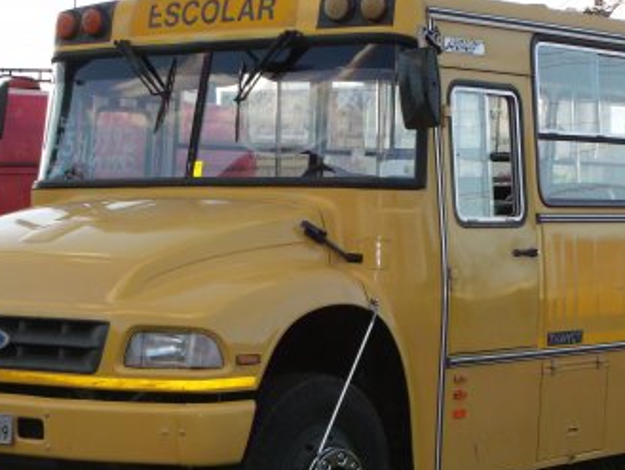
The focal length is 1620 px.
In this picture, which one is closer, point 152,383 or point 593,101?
point 152,383

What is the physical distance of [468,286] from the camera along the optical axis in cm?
759

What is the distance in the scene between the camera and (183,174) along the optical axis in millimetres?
7624

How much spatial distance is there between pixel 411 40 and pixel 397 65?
286 mm

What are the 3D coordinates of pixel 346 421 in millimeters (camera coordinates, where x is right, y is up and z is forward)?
(147, -801, 6955)

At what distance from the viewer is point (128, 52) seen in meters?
7.97

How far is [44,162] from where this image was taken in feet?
27.1

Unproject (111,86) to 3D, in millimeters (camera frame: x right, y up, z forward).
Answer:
(-987, 728, 8064)

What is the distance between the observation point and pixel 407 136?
7357mm

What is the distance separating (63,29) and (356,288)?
2.39 metres

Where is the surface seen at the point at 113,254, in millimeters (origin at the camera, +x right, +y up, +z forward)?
(-805, -77, 6630)

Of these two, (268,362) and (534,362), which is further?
(534,362)

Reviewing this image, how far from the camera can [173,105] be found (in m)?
7.76

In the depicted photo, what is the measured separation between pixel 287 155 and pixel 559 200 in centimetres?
160

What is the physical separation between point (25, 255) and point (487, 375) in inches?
90.4

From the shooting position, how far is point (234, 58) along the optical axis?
766 centimetres

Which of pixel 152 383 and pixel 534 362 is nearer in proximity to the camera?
pixel 152 383

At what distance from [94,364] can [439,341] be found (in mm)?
1826

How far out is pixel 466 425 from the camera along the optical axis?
7589 mm

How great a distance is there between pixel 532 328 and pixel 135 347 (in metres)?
2.46

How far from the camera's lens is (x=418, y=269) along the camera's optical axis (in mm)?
7334
